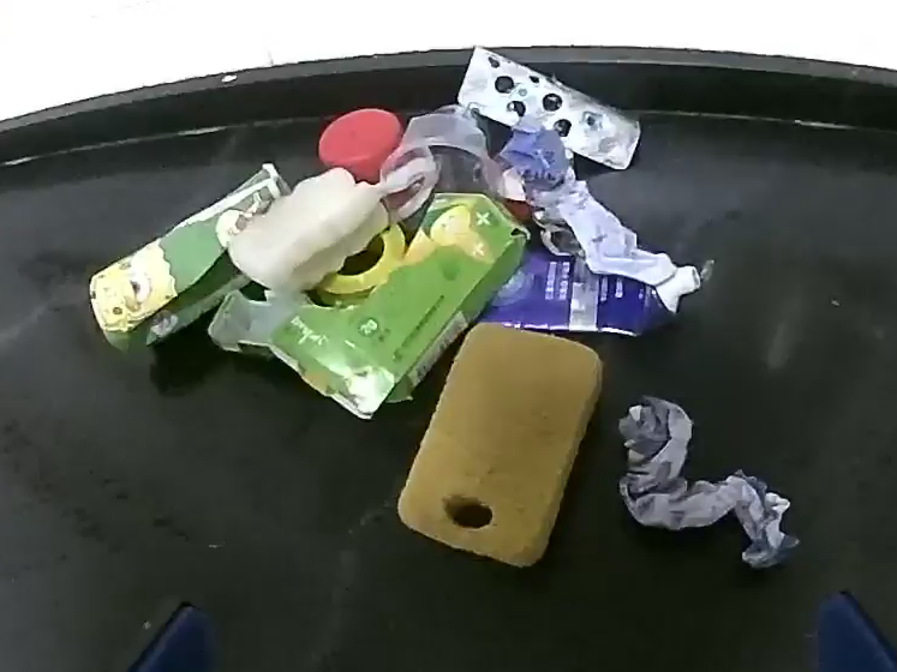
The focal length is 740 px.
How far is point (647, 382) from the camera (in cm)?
35.5
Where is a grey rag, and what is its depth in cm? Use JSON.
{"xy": [655, 432], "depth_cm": 31.0}
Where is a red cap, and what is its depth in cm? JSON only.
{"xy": [354, 141], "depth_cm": 40.7}
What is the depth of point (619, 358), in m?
0.364
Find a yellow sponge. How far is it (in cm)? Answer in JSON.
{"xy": [488, 475], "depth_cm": 30.9}
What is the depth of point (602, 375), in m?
0.333
